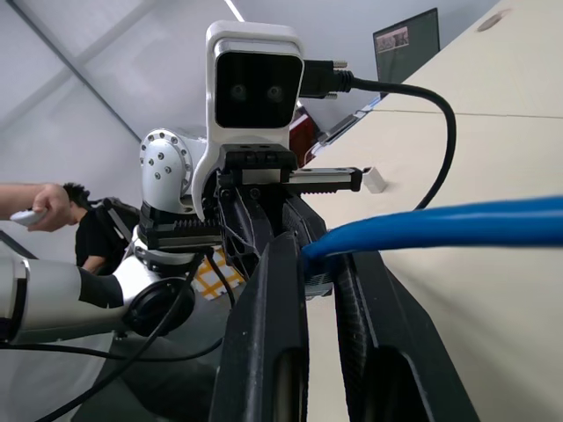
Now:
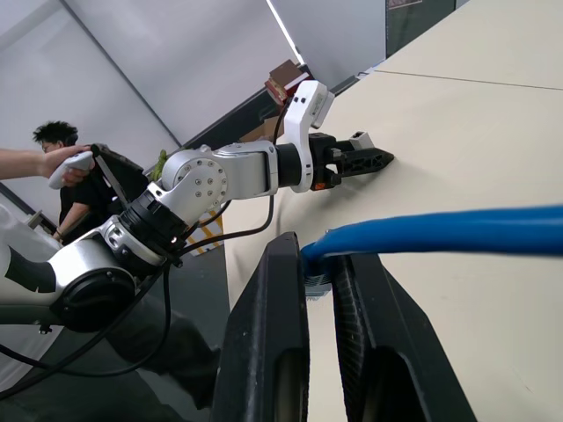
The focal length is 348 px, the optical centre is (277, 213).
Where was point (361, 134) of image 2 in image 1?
[369, 169]
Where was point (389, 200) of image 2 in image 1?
hidden
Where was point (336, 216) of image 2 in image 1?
hidden
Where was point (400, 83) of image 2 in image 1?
[400, 119]
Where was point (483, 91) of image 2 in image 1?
[479, 123]
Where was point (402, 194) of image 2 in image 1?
hidden
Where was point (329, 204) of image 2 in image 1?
hidden
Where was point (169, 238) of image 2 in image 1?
moved
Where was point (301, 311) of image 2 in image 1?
on the gripper
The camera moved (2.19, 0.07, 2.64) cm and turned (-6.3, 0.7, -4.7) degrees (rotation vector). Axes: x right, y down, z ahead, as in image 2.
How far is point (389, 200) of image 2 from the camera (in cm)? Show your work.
Same point in image 1: hidden, so can't triangulate
Estimated depth ≈ 34.3 cm
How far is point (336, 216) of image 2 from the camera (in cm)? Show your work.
Same point in image 1: hidden, so can't triangulate
Estimated depth ≈ 37.1 cm
